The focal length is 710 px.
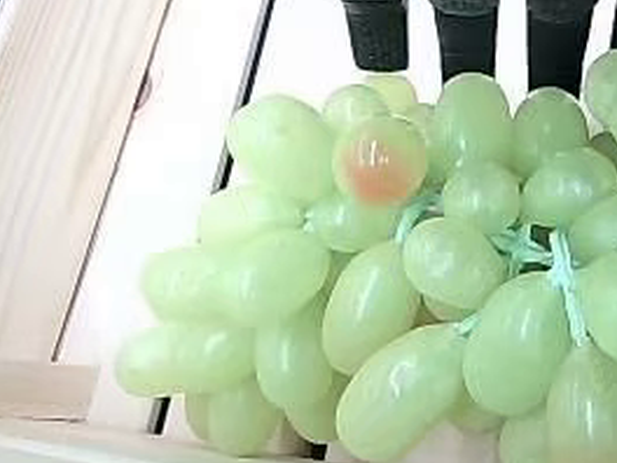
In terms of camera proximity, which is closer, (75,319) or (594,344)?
(594,344)

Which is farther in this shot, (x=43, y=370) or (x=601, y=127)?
(x=43, y=370)

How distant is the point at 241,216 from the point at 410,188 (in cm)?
4.6

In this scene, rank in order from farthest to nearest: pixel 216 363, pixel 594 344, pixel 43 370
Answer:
pixel 43 370 > pixel 216 363 > pixel 594 344

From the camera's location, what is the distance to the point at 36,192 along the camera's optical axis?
0.276m

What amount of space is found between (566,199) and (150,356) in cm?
10.9

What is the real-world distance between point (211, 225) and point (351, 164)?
0.047 meters

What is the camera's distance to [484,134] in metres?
0.144

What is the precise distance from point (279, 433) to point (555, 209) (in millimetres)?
96

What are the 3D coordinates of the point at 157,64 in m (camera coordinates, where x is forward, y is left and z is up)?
(0.300, 0.057, 0.066)

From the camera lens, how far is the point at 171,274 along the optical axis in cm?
18.8

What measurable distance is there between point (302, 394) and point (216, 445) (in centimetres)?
3.7

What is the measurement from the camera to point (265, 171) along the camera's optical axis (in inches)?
6.77

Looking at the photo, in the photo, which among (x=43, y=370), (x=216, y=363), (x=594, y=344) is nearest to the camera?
(x=594, y=344)

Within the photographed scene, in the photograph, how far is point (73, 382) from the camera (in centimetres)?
25.7

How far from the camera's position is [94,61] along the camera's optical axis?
0.943 feet

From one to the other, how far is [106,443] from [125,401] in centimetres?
4.3

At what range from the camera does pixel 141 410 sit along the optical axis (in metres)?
0.243

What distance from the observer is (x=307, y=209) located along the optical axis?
17.2 cm

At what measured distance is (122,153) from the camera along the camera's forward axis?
29.9 cm

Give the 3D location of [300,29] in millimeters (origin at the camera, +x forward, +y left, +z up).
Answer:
(264, 3, 74)

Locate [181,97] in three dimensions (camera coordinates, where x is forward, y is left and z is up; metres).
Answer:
(0.289, 0.046, 0.052)
